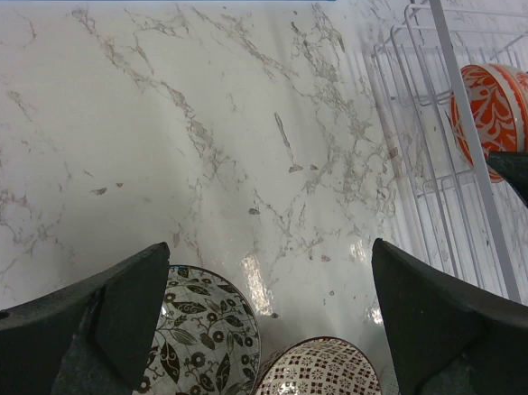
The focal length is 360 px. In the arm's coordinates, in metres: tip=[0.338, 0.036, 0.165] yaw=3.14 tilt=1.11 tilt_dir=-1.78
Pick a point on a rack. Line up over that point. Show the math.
Rack: pixel (430, 142)
Where the gripper would land: (198, 262)
Offset right in the picture ~ 0.279 m
Offset up in the picture ~ 0.148 m
Picture right, in the arm's axes = (cos(yaw), sin(yaw)) = (cos(3.14), sin(3.14)) = (-1.000, 0.002)
Picture up, in the arm's axes = (-sin(yaw), cos(yaw)) = (-0.002, -1.000)
Move = offset right * picture right + offset up * picture up = 0.279 * (-1.000, 0.002) + 0.148 * (-0.002, -1.000) = (-0.279, -0.147) m
Target = tip + move = (0.338, 0.036) + (-0.279, -0.147) = (0.059, -0.111) m
Distance to move = sqrt((-0.279)**2 + (-0.147)**2) = 0.315 m
Lined up already (within 0.02 m)? 0.315 >= 0.02, so no
